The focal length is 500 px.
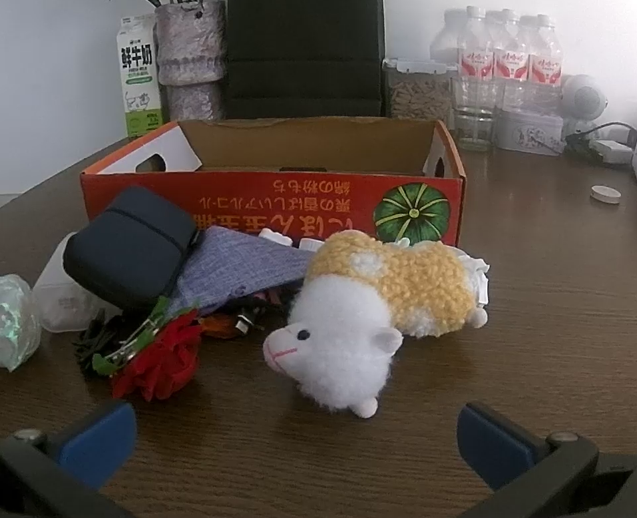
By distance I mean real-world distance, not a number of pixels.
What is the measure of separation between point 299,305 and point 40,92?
105.8cm

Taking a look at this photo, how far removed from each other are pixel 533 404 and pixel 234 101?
0.716 metres

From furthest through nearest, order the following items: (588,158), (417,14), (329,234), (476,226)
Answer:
(417,14) → (588,158) → (476,226) → (329,234)

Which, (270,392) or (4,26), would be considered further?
(4,26)

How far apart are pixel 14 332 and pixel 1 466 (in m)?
0.237

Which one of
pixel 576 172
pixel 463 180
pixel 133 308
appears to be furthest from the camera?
pixel 576 172

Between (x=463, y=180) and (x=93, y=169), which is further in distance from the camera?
(x=93, y=169)

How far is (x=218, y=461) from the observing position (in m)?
0.225

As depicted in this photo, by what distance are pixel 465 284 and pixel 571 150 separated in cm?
60.2

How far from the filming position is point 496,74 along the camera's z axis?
0.762 meters

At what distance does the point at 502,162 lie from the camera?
26.50 inches

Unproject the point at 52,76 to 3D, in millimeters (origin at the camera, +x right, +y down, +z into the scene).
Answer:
(-605, -431, 970)

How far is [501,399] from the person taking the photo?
258 mm

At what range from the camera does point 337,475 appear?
0.217 meters

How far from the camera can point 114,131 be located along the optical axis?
100.7cm

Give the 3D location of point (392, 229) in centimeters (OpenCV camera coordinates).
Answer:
(5.9, -2.4, 39.1)

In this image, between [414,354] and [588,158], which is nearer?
[414,354]

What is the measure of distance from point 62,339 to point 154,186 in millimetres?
152

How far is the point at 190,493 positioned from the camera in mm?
206

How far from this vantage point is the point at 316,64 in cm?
76.0

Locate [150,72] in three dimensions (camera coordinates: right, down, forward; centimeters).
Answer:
(-30.8, -34.9, 83.8)

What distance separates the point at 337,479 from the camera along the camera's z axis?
0.706 feet

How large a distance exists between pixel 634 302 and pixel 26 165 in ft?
4.191
